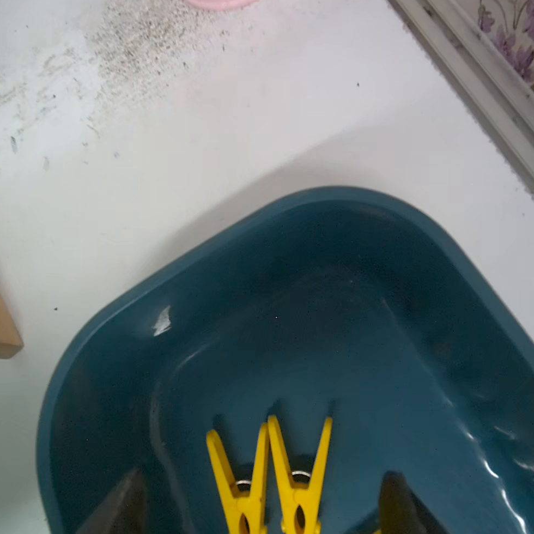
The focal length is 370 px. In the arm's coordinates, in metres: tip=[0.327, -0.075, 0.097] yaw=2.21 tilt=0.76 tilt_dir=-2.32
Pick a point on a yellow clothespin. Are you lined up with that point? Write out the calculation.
Yellow clothespin: pixel (242, 505)
Going straight down, the gripper lands at: (292, 449)
Gap right in the picture ≈ -0.022 m
Gap up in the picture ≈ -0.021 m
Picture right, in the arm's axes = (cos(yaw), sin(yaw)) = (cos(2.21), sin(2.21)) = (-0.597, 0.803)
Picture up, in the arm's axes = (-sin(yaw), cos(yaw)) = (-0.803, -0.597)
Move = gap right × picture right + gap up × picture up = -0.022 × (-0.597, 0.803) + (-0.021) × (-0.803, -0.597) = (0.030, -0.005) m
New position = tip + move = (0.327, -0.075) + (0.030, -0.005) = (0.357, -0.080) m
Length of the move = √(0.030² + (-0.005)²) = 0.030 m
Lined up (within 0.02 m)? 0.030 ≥ 0.02, so no
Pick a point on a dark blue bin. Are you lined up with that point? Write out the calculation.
Dark blue bin: pixel (333, 311)
Going straight down, the gripper lands at: (292, 449)
Gap right in the picture ≈ 0.023 m
Gap up in the picture ≈ 0.061 m
Picture right, in the arm's axes = (cos(yaw), sin(yaw)) = (cos(2.21), sin(2.21)) = (-0.597, 0.803)
Picture up, in the arm's axes = (-sin(yaw), cos(yaw)) = (-0.803, -0.597)
Move = gap right × picture right + gap up × picture up = 0.023 × (-0.597, 0.803) + 0.061 × (-0.803, -0.597) = (-0.063, -0.018) m
New position = tip + move = (0.327, -0.075) + (-0.063, -0.018) = (0.264, -0.093) m
Length of the move = √((-0.063)² + (-0.018)²) = 0.066 m
Lined up (within 0.02 m)? 0.066 ≥ 0.02, so no
